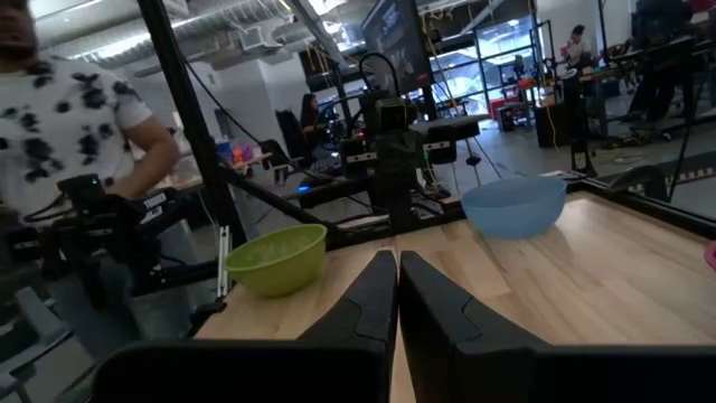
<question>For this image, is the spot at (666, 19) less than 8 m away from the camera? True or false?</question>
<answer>True.</answer>
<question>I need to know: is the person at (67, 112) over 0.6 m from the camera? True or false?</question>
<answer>True.</answer>
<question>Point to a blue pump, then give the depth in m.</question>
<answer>Not in the image.</answer>
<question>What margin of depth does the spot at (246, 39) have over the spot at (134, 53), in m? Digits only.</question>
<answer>0.76</answer>
